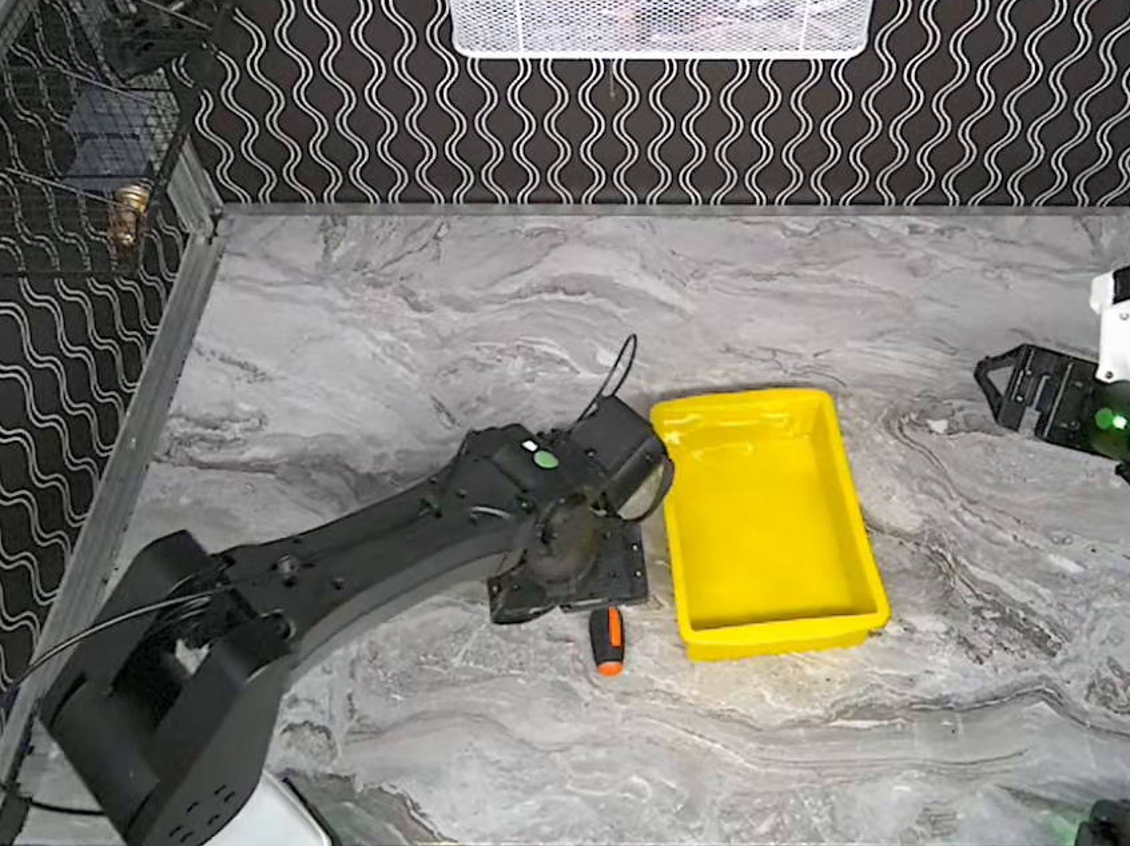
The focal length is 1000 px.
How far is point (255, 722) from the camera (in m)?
0.450
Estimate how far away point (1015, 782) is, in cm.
82.1
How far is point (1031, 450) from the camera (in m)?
1.025
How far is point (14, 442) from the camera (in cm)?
89.3
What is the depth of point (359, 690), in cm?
86.9
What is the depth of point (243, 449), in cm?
102.1
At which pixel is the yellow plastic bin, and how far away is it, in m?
(776, 550), 0.947 m
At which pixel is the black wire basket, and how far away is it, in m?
(58, 142), 0.958 m
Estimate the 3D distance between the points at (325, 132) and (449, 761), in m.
0.720
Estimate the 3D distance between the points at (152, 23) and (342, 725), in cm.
65.3
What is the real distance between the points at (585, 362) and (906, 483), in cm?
35.7
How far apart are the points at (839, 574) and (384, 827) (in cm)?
44.9
